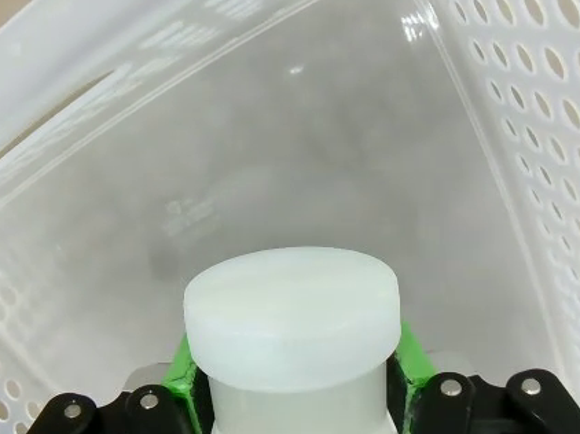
[INFO] the white cap - width (centimetres): 5.4
[INFO] the white cap distance from lens (centimetres): 11.6
